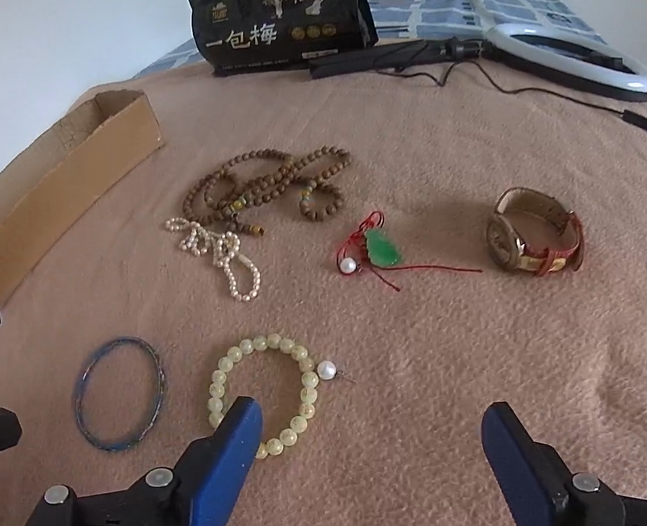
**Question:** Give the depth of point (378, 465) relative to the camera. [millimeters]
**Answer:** around 144 millimeters

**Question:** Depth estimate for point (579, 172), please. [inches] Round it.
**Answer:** around 9 inches

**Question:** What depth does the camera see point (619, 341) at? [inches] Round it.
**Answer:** around 6 inches

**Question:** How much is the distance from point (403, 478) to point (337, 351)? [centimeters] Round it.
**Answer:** around 7 centimeters

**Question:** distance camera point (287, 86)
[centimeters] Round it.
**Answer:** around 41 centimeters

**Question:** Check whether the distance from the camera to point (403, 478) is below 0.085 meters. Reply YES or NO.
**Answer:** NO

